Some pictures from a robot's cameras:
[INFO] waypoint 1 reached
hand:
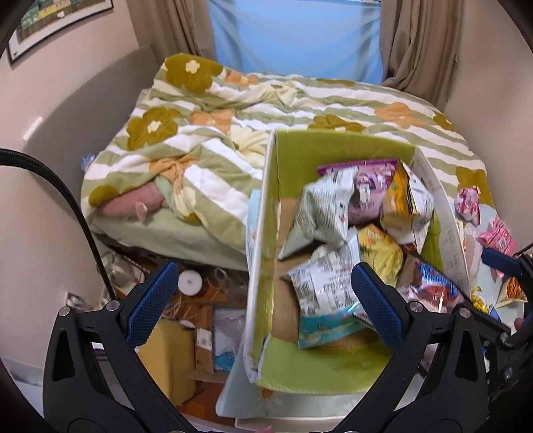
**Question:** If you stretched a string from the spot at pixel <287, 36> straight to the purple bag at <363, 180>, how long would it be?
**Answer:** 130.5 centimetres

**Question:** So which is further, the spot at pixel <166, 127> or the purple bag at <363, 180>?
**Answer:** the spot at pixel <166, 127>

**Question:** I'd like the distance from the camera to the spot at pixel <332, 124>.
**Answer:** 75.1 centimetres

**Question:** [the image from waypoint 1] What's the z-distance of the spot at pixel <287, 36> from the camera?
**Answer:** 100.1 centimetres

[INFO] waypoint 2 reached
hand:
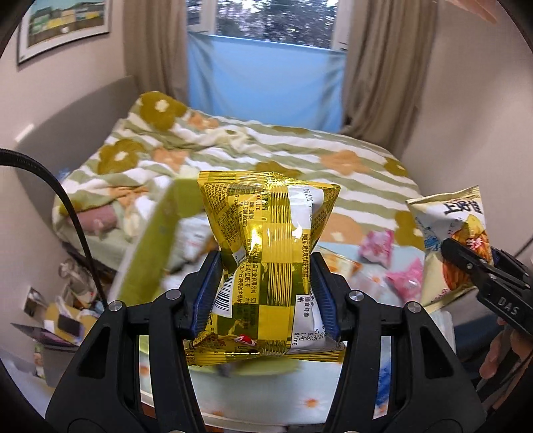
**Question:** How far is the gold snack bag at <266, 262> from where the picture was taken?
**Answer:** 8.8 centimetres

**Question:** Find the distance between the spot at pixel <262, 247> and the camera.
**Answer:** 9.0 centimetres

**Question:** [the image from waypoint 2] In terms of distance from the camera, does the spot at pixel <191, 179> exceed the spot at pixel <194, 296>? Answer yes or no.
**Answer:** yes

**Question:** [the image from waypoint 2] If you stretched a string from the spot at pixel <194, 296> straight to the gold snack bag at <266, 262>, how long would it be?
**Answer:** 3.5 centimetres

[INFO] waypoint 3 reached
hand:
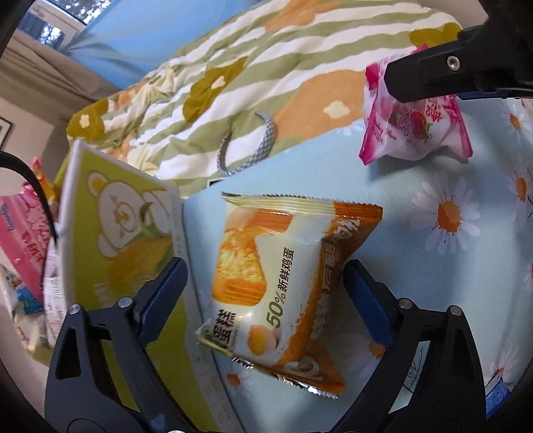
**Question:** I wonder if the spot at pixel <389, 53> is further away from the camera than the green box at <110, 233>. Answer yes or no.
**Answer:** yes

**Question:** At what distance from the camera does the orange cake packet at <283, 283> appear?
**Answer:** 8.7 centimetres

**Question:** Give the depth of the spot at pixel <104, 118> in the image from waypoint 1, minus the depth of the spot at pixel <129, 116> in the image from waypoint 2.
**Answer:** -23.2 centimetres

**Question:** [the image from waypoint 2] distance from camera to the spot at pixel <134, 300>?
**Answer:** 23.6 centimetres

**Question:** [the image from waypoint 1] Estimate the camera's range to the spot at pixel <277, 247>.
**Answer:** 29.5 centimetres

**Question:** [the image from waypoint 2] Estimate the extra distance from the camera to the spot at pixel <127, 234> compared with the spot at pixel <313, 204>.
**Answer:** 50.6 centimetres

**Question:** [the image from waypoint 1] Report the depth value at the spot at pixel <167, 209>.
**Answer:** 61.2 centimetres

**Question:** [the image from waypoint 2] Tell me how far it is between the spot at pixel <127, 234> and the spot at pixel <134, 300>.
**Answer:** 47.3 centimetres

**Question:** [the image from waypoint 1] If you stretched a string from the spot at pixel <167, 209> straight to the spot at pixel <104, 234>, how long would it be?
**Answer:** 53.3 centimetres

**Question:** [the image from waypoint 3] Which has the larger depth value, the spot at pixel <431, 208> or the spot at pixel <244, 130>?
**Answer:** the spot at pixel <244, 130>

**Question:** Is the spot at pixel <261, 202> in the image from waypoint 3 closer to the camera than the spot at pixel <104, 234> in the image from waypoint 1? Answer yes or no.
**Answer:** yes

